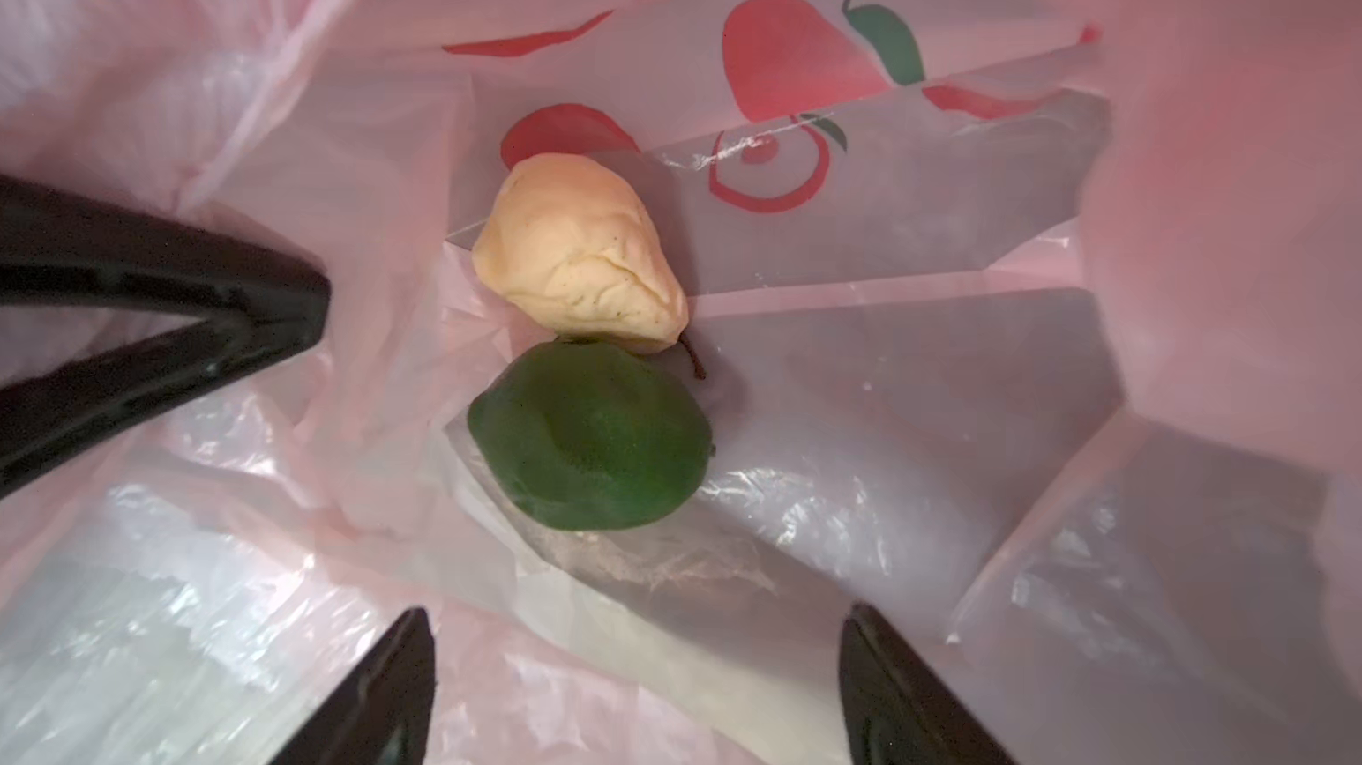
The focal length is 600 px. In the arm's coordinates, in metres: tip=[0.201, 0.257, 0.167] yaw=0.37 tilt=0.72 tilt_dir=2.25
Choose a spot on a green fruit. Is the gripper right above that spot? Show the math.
Green fruit: pixel (588, 428)
Spot straight below the gripper: (722, 524)
Gap right in the image ≈ -0.037 m
Gap up in the image ≈ 0.035 m
Image right, in the arm's axes = (cos(yaw), sin(yaw)) = (cos(0.37), sin(0.37)) = (0.932, 0.362)
Image up, in the arm's axes = (-sin(yaw), cos(yaw)) = (-0.362, 0.932)
Move = gap right × image right + gap up × image up = -0.037 × (0.932, 0.362) + 0.035 × (-0.362, 0.932) = (-0.047, 0.019) m
Target = tip + move = (0.201, 0.257) + (-0.047, 0.019) = (0.154, 0.276) m
Distance to move = √((-0.047)² + 0.019²) = 0.051 m
Lined up (within 0.02 m)? 0.051 ≥ 0.02, so no
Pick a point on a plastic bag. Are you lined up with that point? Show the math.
Plastic bag: pixel (335, 3)
Spot straight below the gripper: (722, 524)
Gap right in the image ≈ -0.021 m
Gap up in the image ≈ 0.076 m
Image right, in the arm's axes = (cos(yaw), sin(yaw)) = (cos(0.37), sin(0.37)) = (0.932, 0.362)
Image up, in the arm's axes = (-sin(yaw), cos(yaw)) = (-0.362, 0.932)
Move = gap right × image right + gap up × image up = -0.021 × (0.932, 0.362) + 0.076 × (-0.362, 0.932) = (-0.047, 0.063) m
Target = tip + move = (0.201, 0.257) + (-0.047, 0.063) = (0.154, 0.320) m
Distance to move = √((-0.047)² + 0.063²) = 0.079 m
Lined up (within 0.02 m)? 0.079 ≥ 0.02, so no
